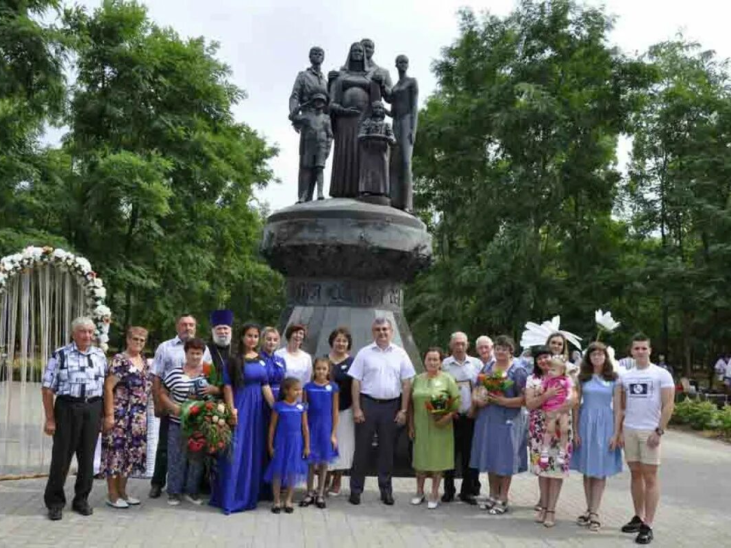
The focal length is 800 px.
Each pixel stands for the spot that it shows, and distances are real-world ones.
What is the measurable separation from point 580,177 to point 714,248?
20.0 ft

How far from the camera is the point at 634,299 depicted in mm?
25039

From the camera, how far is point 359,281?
9649 millimetres

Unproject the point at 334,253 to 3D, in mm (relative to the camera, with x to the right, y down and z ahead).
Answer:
(-365, -239, 9393)

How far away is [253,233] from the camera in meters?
29.2

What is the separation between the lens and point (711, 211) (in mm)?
21858

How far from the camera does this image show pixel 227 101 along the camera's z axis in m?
25.1

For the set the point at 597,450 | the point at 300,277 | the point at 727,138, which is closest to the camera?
the point at 597,450

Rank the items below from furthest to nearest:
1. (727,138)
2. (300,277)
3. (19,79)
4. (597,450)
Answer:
(727,138), (19,79), (300,277), (597,450)

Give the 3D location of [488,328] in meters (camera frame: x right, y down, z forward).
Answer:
(4.32, 1.92, 28.15)

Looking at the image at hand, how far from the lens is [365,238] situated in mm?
9354

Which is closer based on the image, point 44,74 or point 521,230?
point 44,74

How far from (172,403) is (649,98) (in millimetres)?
23424

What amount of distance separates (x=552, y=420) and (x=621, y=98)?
21.7 m

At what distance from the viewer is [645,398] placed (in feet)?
21.1

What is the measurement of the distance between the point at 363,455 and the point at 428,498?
843 mm

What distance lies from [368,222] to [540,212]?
18.0m

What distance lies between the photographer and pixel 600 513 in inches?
291

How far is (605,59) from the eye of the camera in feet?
86.6

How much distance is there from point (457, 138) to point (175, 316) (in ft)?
37.6

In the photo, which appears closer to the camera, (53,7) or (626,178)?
(53,7)

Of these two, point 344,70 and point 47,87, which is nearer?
point 344,70

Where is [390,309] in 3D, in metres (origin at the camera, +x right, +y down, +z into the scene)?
(0.31, 0.45, 9.91)
